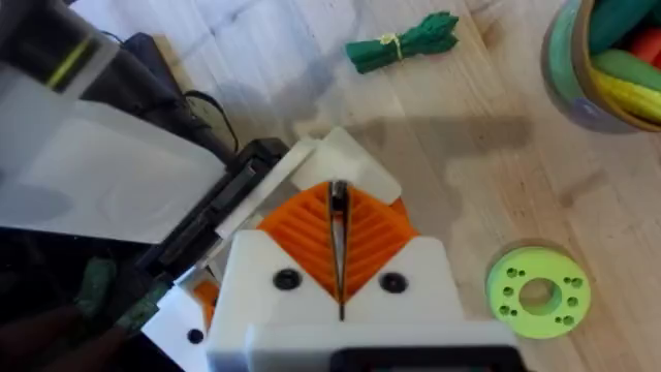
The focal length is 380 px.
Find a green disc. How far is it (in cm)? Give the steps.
Pixel: (544, 320)
Edge pixels: (538, 247), (538, 338)
Size in pixels = 338 - 247 = 91 px
Real size ≈ 8.9 cm
Distance from the camera = focal length · real size / size in pixels = 380 · 8.9 / 91 = 37.2 cm
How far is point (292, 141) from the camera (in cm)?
39.0
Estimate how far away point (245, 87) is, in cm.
39.0
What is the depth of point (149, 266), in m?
0.212
